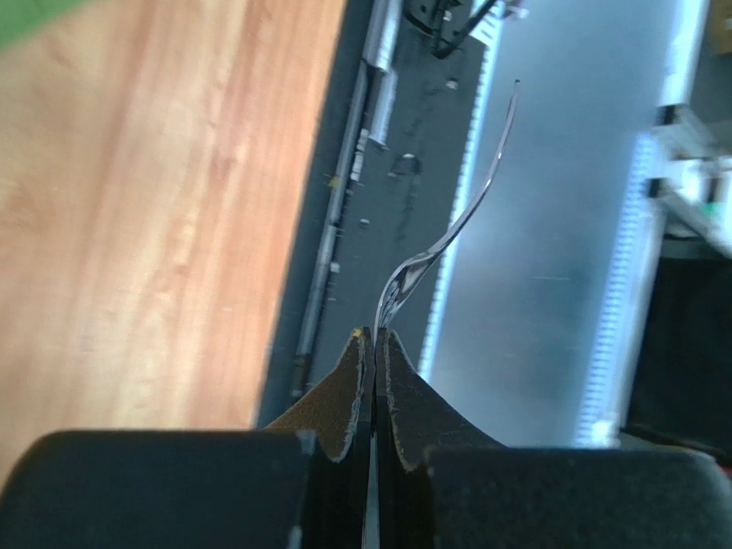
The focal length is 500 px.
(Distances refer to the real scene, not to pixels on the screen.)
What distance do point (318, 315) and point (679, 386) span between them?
31.69 inches

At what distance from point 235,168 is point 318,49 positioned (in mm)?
107

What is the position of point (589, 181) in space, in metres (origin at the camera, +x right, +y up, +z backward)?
(0.276, 0.115, -0.603)

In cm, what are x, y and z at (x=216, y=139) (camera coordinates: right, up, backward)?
(-9.5, 8.6, -31.6)

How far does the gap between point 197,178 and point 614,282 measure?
58.3cm

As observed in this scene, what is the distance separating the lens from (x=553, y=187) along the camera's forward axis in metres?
0.556

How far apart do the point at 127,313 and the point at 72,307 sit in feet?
0.095

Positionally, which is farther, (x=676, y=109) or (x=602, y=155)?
(x=676, y=109)

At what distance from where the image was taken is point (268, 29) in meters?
0.327

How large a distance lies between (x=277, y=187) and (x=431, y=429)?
0.959 feet

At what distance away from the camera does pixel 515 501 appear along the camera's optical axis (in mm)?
30

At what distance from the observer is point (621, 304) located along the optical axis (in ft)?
2.258

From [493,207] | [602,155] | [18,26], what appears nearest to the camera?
[18,26]

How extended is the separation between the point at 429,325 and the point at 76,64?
324 mm

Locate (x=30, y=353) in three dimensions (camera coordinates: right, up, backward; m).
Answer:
(-0.180, -0.042, -0.267)

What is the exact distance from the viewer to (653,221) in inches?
28.18

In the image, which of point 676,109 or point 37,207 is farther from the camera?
point 676,109

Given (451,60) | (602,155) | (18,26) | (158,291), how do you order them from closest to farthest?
(18,26)
(158,291)
(451,60)
(602,155)

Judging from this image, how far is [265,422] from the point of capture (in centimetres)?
36.5

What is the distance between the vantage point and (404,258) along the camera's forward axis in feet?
1.385

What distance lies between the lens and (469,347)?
0.496 meters

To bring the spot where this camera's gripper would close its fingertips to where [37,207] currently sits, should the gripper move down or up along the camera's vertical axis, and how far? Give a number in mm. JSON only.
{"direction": "up", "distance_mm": 56}

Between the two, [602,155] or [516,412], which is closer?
[516,412]

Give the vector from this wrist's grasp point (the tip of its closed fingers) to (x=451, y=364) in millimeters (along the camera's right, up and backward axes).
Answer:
(81, -67, -333)

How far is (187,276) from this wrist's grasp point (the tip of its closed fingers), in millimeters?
203

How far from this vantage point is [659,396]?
905 mm

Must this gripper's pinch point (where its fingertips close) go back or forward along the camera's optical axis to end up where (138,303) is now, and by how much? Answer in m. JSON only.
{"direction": "forward", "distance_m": 0.150}
